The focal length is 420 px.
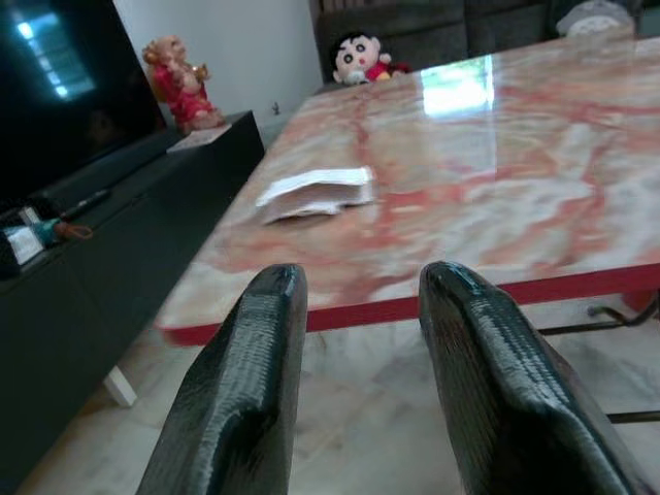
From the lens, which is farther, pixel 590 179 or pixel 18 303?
pixel 18 303

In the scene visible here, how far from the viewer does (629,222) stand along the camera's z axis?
274 millimetres

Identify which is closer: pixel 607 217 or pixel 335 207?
pixel 607 217

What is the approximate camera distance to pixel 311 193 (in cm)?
39.5

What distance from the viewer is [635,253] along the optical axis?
246 millimetres

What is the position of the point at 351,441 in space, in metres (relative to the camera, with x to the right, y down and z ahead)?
(0.042, 0.466, 0.975)

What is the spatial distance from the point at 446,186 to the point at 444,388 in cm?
32.1

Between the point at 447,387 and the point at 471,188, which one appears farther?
the point at 471,188

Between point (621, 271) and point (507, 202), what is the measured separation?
10.7cm

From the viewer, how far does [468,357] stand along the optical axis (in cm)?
6.8

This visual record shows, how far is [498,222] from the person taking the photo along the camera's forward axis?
309 mm

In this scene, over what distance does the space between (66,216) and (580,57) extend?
4.077 feet

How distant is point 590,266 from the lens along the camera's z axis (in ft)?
0.80

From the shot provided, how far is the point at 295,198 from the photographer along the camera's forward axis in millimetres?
397

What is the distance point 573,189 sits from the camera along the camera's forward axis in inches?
12.88

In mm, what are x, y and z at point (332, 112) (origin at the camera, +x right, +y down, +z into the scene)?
(-2, -250, 794)

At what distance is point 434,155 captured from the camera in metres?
0.46

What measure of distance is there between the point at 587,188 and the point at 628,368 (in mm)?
915

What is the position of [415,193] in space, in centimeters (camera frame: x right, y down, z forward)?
(7.6, -4.7, 38.6)

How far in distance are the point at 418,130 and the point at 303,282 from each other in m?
0.51

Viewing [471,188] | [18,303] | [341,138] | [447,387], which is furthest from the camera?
[18,303]

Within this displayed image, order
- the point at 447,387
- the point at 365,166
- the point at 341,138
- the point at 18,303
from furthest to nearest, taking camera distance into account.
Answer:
the point at 18,303, the point at 341,138, the point at 365,166, the point at 447,387

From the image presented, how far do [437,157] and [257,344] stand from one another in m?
0.43
